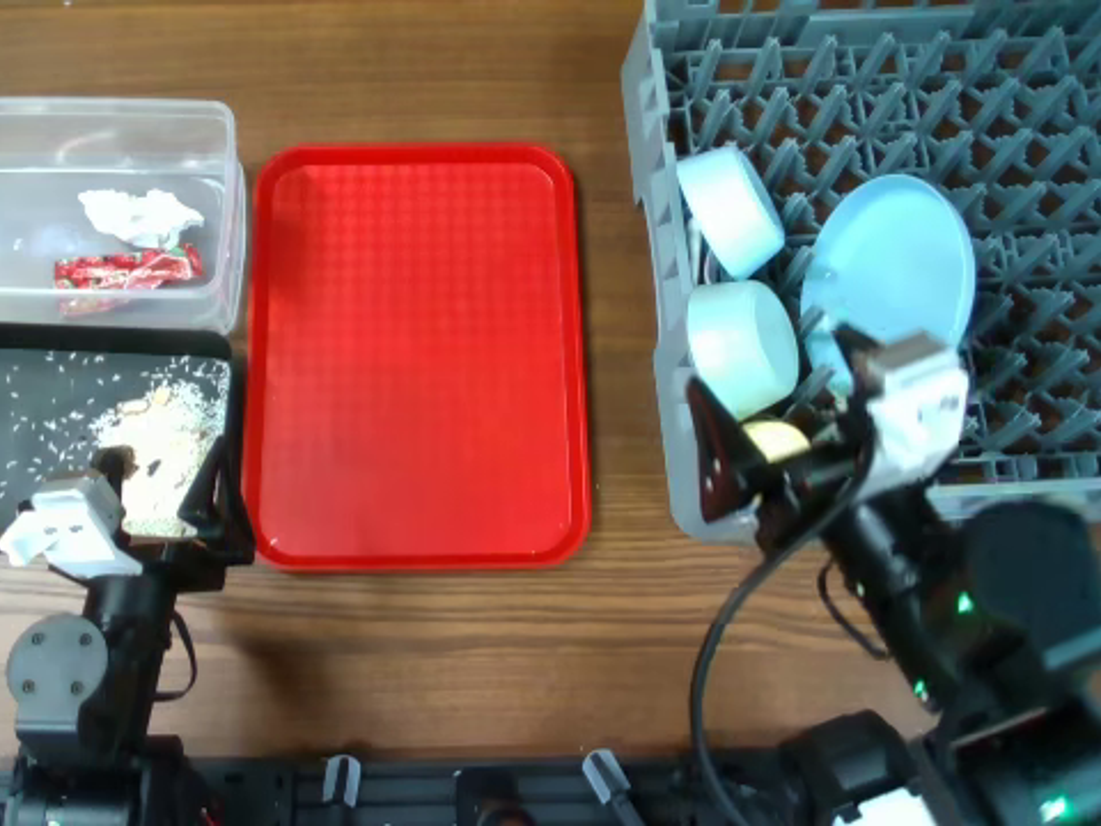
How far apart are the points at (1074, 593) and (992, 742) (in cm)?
9.1
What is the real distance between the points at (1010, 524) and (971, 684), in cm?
8.5
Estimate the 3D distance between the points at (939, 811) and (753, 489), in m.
0.170
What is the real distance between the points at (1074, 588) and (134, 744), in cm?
53.4
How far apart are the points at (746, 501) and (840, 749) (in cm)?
25.2
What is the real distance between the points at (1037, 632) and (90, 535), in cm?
54.8
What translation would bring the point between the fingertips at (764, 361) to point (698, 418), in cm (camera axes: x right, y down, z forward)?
-4.2, 3.3, -1.5
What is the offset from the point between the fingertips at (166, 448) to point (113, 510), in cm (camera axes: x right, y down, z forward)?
-4.2, 4.6, 1.3
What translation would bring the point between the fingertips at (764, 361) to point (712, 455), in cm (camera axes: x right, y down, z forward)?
-3.5, 5.4, -1.8
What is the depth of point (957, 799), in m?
0.469
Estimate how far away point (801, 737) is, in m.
0.717
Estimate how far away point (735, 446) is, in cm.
54.7
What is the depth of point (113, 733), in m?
0.630
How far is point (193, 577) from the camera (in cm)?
69.6
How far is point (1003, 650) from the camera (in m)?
0.446
